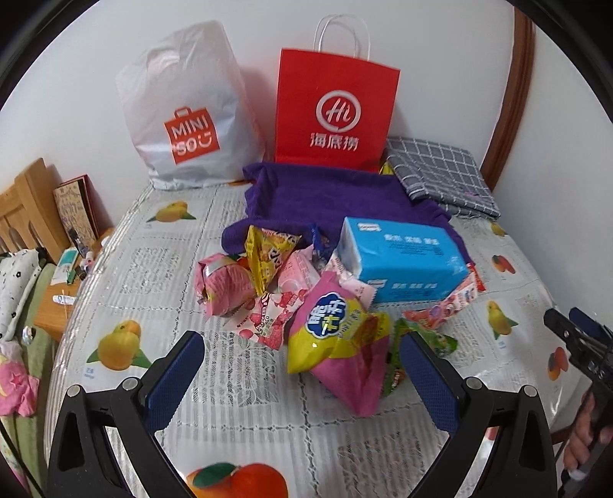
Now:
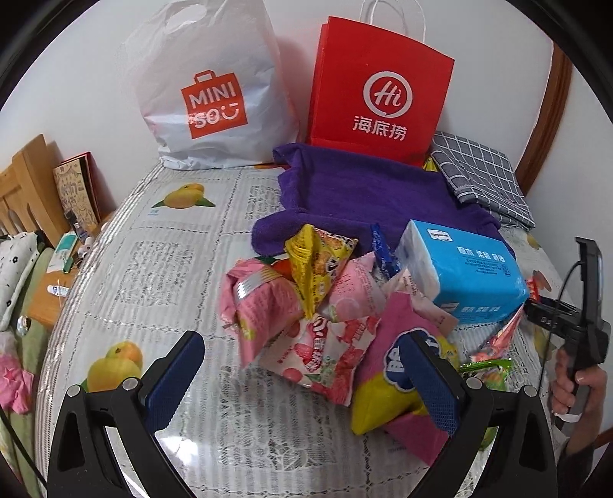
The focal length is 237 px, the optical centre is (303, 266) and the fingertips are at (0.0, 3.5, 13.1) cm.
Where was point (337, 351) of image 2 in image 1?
[275, 313]
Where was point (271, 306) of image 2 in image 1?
[229, 283]
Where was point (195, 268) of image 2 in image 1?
[181, 266]
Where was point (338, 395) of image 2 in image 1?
[274, 343]
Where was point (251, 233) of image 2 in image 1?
[221, 237]
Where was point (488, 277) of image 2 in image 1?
[415, 257]
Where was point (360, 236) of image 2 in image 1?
[304, 234]
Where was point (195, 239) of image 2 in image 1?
[181, 245]
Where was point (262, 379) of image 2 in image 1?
[226, 339]
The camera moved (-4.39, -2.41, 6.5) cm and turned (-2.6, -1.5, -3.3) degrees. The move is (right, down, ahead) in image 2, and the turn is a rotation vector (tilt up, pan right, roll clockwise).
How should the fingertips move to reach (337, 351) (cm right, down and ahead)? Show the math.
Match in image 1: (275, 313)
Lens distortion: small
Without the rotation = (275, 313) rotated by (2.6, 1.5, 3.3) degrees = (279, 300)
Disparity in x = 279 - 337 = -58 px
Pixels from centre = 279 - 303 = -24 px
Depth = (focal length * move right - pixels from centre * move ahead) / disparity = (237 * (-4.39) - (-24) * 6.5) / (-58) = (-1040.43 - (-156)) / (-58) = -884.43 / (-58) = 15.2 cm
Right of the camera ~ 2.3 cm
Down from the camera ~ 5.8 cm
Offset = (right, down, depth) - fingertips = (2.3, 5.8, 15.2) - (0.0, 3.5, 13.1) = (2.3, 2.3, 2.1) cm
Between the fingers? no
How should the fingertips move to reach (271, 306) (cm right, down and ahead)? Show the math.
Match in image 1: (229, 283)
Lens distortion: small
Without the rotation = (229, 283) rotated by (2.6, 1.5, 3.3) degrees = (235, 268)
Disparity in y = 268 - 306 = -38 px
Pixels from centre = 268 - 266 = 2 px
Depth = (focal length * move down - pixels from centre * move ahead) / disparity = (237 * (-2.41) - 2 * 6.5) / (-38) = (-571.17 - 13) / (-38) = -584.17 / (-38) = 15.4 cm
Right of the camera = (x - centre x) * depth / focal length = (271 - 303) * 15.4 / 237 = -2.1 cm
Down from the camera = (y - centre y) * depth / focal length = (306 - 266) * 15.4 / 237 = 2.6 cm
Offset = (right, down, depth) - fingertips = (-2.1, 2.6, 15.4) - (0.0, 3.5, 13.1) = (-2.1, -0.9, 2.3) cm
Between the fingers? no
